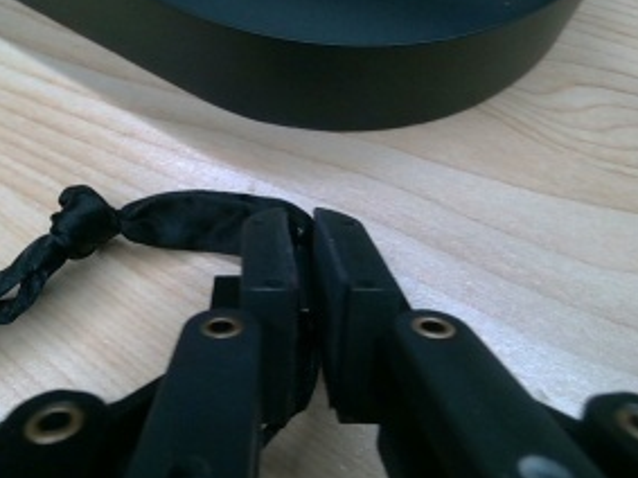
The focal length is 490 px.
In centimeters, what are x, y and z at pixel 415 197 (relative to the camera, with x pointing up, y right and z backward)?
(1.0, 2.4, -12.6)

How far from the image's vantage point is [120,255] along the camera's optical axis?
10.9 cm

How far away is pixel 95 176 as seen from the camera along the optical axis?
0.398 ft

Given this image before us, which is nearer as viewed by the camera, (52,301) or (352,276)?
(352,276)

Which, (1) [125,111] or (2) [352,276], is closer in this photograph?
(2) [352,276]

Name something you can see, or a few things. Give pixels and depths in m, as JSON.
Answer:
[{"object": "black strap", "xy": [170, 213], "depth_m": 0.097}, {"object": "small knot", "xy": [82, 222], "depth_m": 0.090}, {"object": "black oval tray", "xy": [312, 71], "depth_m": 0.110}]

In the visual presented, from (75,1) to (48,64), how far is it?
2.2 cm

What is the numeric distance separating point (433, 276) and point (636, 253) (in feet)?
0.158

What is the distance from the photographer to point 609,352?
0.113 m

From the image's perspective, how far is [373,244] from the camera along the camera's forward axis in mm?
87

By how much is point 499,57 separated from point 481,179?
2.9 cm

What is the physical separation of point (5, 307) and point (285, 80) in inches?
3.23

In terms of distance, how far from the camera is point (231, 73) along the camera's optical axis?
117 mm

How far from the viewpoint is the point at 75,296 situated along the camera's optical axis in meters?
0.108

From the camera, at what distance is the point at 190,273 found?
0.101 metres

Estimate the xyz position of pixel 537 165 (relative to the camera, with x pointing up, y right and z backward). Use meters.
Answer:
(0.019, 0.055, -0.132)

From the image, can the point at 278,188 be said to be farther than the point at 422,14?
No

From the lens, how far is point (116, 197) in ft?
0.391
